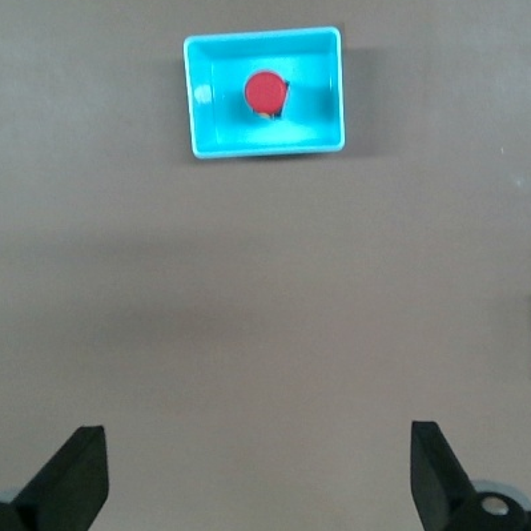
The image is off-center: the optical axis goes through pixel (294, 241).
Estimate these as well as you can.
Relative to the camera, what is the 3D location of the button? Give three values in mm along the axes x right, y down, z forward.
(-26, -135, 468)
